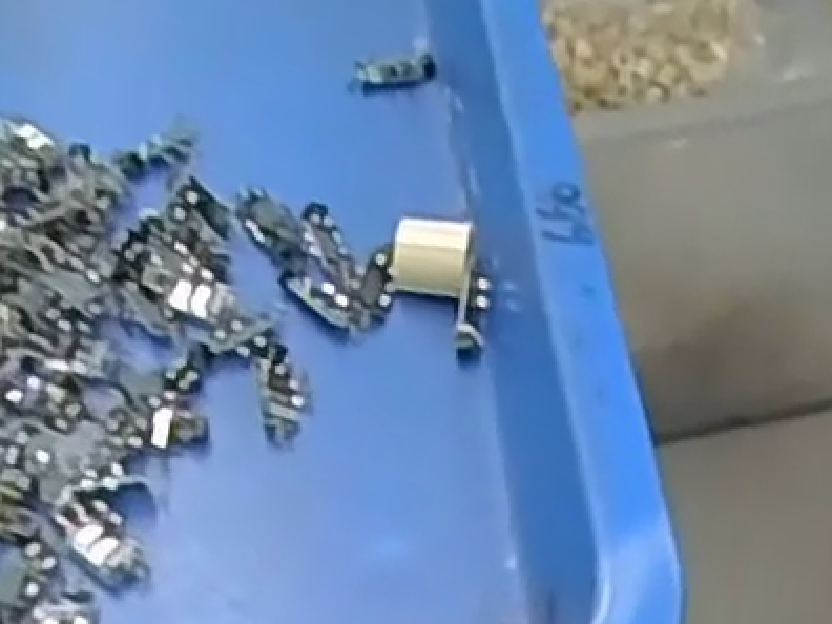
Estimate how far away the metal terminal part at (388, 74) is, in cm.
46.3
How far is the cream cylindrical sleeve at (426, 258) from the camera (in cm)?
39.8
